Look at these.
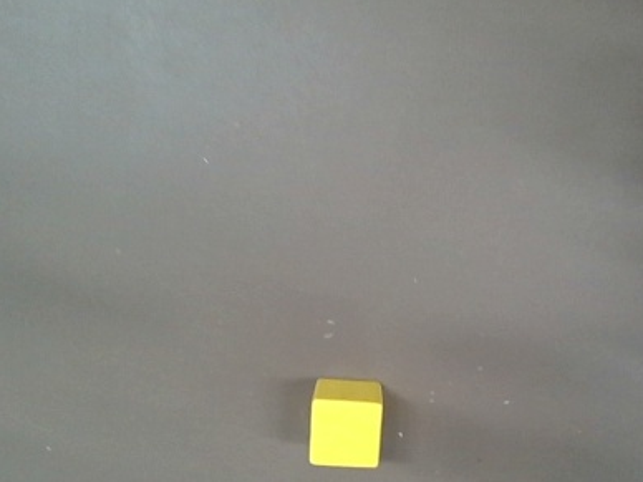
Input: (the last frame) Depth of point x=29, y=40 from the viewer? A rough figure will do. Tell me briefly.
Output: Along the camera's viewing axis, point x=29, y=40 is 49 centimeters out.
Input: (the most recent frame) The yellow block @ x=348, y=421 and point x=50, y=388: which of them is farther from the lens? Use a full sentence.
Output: Between the yellow block @ x=348, y=421 and point x=50, y=388, the one lying at greater depth is point x=50, y=388.
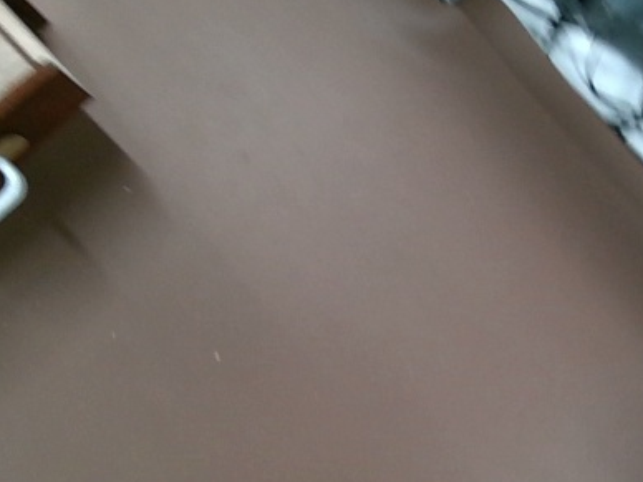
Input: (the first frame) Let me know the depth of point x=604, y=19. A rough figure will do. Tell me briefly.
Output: The photo places point x=604, y=19 at a depth of 45 centimeters.
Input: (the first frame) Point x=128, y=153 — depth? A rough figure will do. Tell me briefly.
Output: Along the camera's viewing axis, point x=128, y=153 is 50 centimeters out.
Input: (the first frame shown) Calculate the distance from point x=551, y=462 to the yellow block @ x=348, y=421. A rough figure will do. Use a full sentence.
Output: Measured point to point, point x=551, y=462 and the yellow block @ x=348, y=421 are 18 centimeters apart.
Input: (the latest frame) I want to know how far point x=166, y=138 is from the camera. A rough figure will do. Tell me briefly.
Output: Point x=166, y=138 appears at a camera distance of 68 centimeters.
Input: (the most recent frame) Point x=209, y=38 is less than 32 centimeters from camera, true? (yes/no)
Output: no
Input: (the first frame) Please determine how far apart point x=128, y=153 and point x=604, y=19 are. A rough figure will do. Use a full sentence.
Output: The segment joining point x=128, y=153 and point x=604, y=19 has a length of 36 centimeters.
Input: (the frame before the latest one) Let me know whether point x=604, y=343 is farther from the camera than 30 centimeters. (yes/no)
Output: yes
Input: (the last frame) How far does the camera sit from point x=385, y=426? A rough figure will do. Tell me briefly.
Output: The camera sees point x=385, y=426 at a depth of 63 centimeters.
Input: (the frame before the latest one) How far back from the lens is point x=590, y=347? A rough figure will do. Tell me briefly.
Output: Point x=590, y=347 is at a depth of 47 centimeters.
